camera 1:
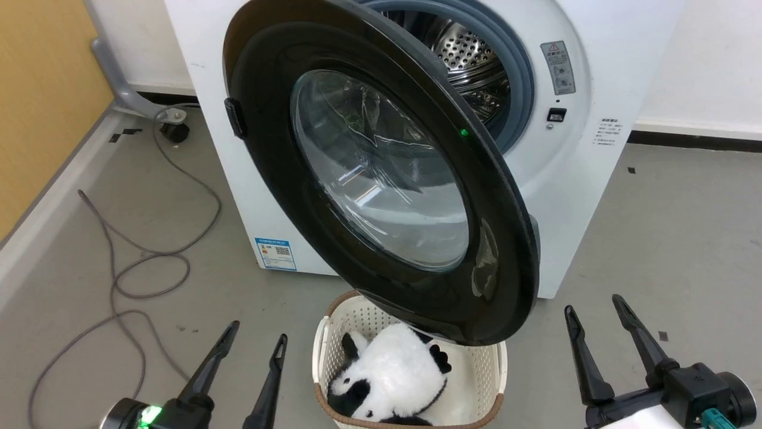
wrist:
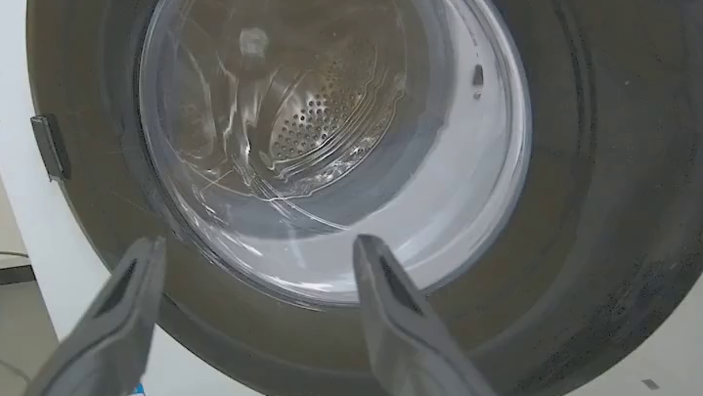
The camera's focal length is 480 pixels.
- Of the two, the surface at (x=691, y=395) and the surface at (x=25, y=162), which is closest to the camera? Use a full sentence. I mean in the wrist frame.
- Between the surface at (x=691, y=395) and the surface at (x=25, y=162), the lens is nearest to the surface at (x=25, y=162).
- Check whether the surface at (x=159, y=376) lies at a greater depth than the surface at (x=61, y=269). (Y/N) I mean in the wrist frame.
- Y
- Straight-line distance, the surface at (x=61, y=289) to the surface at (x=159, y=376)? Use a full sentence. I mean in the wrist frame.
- The 3D distance between the surface at (x=61, y=289) and the surface at (x=159, y=376) comes to 17.4cm.
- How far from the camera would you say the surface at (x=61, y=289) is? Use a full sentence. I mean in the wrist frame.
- Measured from the camera, the surface at (x=61, y=289) is 48.9cm away.
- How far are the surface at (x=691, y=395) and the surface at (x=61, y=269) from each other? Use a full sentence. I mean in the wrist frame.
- A straight line from the surface at (x=691, y=395) to the surface at (x=61, y=269) would be 91.1cm long.
